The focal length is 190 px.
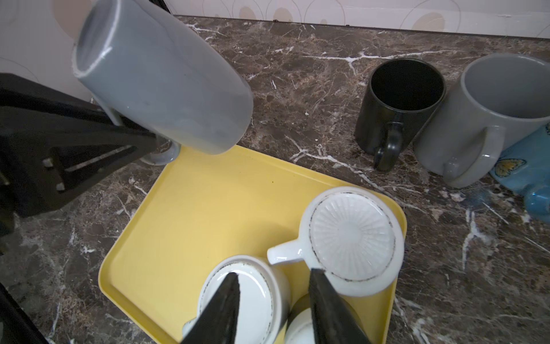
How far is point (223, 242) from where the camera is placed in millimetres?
283

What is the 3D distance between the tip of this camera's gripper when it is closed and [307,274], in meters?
0.173

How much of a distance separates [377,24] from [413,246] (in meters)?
0.451

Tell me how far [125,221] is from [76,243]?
94mm

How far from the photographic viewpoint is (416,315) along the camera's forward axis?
211 mm

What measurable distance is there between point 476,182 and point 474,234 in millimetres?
67

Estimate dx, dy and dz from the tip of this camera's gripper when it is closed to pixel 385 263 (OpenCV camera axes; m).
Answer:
(0.093, 0.022, 0.065)

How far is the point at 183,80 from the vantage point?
126mm

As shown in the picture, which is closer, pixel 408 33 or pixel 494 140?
pixel 494 140

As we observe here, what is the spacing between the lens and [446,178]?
0.238m

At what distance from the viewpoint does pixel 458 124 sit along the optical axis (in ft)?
0.657

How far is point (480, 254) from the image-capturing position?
0.222 m

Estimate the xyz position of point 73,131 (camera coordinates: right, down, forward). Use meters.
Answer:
(-0.125, -0.023, 0.119)

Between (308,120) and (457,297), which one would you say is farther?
(308,120)

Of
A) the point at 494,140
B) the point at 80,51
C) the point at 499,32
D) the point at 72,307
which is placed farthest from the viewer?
the point at 499,32

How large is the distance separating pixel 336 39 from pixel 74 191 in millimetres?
488

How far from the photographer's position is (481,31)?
0.378 metres

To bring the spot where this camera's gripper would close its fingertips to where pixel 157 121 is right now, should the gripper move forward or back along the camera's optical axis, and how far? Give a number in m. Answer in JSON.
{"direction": "forward", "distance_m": 0.039}

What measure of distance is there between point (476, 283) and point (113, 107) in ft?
1.234

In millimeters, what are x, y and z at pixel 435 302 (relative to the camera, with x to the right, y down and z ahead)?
(179, 137, 213)

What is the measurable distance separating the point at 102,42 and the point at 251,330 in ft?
0.707

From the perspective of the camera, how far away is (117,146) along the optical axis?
0.156 meters

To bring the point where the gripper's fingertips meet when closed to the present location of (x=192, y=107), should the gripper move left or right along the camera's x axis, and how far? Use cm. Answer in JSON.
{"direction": "left", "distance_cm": 5.7}

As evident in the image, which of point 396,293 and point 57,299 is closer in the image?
point 396,293

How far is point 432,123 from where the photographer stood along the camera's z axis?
236mm

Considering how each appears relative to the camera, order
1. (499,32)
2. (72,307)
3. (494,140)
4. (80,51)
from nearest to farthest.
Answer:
(80,51)
(494,140)
(72,307)
(499,32)

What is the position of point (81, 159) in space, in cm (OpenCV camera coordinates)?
(-14.8, -0.8, 14.7)
